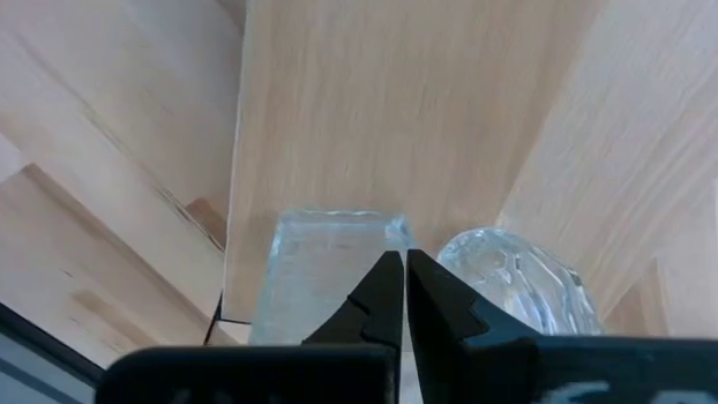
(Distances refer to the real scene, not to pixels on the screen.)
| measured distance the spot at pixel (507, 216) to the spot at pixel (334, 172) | 3.1 inches |
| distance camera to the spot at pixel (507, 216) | 6.4 inches |
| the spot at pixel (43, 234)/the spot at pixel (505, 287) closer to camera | The spot at pixel (505, 287) |
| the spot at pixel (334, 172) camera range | 5.8 inches |
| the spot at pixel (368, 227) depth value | 6.3 inches |
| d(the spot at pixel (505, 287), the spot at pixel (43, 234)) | 9.5 inches |
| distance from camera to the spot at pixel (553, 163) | 5.9 inches |
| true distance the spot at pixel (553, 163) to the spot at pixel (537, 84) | 1.4 inches |
